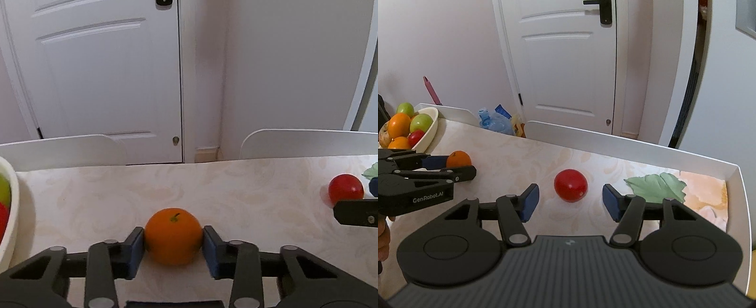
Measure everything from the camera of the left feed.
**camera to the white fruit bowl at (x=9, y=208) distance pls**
about 0.145 metres

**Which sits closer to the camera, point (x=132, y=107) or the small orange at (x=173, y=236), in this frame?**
the small orange at (x=173, y=236)

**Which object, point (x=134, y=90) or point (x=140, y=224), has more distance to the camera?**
point (x=134, y=90)

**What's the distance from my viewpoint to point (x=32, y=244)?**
about 0.152 metres

